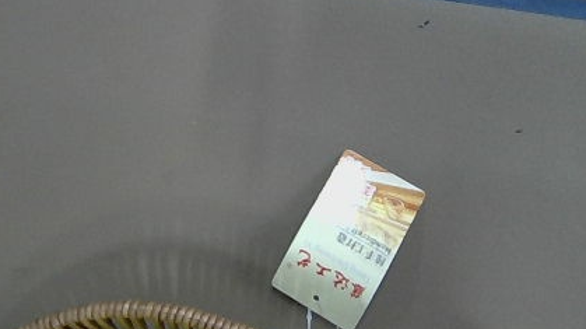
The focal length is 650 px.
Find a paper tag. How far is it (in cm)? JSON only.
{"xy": [340, 254], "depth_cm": 29.0}
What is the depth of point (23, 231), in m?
0.326
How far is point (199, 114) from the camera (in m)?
0.318
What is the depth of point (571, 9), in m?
0.296
